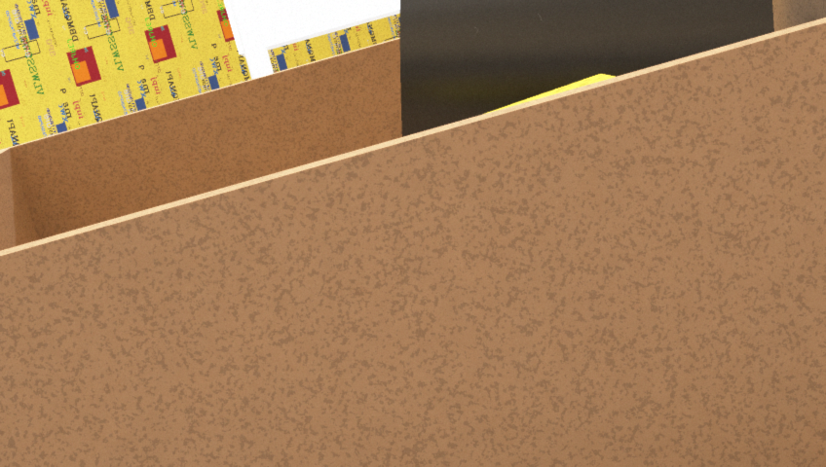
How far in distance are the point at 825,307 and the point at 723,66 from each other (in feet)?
0.133

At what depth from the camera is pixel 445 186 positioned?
0.954ft

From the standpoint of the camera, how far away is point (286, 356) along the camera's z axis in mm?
292

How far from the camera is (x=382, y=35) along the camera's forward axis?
516.0cm

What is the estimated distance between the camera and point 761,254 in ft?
0.970

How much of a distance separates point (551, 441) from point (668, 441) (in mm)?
18

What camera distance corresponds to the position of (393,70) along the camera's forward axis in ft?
2.163

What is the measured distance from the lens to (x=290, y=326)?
29.2 centimetres

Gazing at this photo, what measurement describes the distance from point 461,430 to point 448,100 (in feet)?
0.778

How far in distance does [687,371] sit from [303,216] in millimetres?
63

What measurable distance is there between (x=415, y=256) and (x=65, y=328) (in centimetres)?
5.3

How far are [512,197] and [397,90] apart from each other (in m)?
0.372

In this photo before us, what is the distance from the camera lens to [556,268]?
0.293m

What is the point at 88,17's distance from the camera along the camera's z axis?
14.579ft

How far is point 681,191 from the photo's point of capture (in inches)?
11.55

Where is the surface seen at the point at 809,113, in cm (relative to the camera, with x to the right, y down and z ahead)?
(6.0, -1.8, 29.3)

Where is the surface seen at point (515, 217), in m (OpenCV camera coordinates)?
(0.015, -0.002, 0.292)

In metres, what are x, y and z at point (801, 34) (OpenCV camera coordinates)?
(0.058, -0.030, 0.292)
